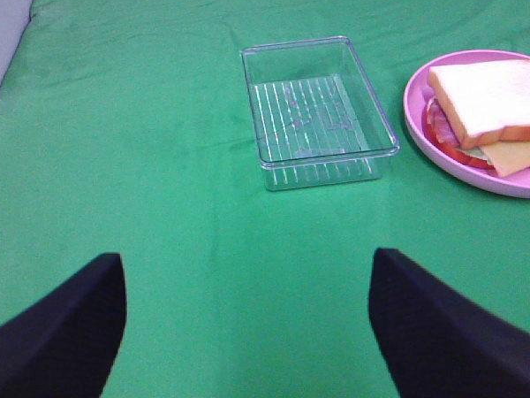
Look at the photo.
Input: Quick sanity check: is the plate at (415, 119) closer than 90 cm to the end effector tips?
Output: Yes
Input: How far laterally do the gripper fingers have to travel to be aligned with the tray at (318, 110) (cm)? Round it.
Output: It comes to 9 cm to the right.
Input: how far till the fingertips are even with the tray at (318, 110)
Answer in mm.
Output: 408 mm more.
